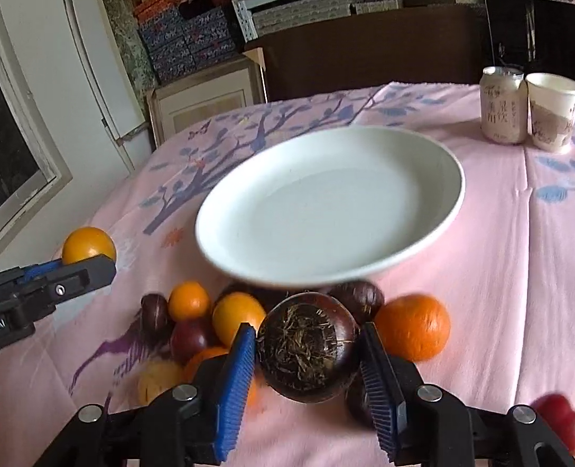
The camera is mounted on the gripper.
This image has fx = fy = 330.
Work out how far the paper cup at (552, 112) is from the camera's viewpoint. The paper cup at (552, 112) sits about 25.4 centimeters away.
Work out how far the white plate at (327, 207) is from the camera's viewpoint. The white plate at (327, 207) sits about 31.8 centimeters away.
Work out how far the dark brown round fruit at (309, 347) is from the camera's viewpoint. The dark brown round fruit at (309, 347) sits about 10.4 centimeters away.
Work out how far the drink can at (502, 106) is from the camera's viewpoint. The drink can at (502, 106) sits about 30.1 centimeters away.
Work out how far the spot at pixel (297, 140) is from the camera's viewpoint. The spot at pixel (297, 140) sits about 39.7 centimeters away.
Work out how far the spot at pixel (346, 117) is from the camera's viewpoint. The spot at pixel (346, 117) sits about 49.4 centimeters away.
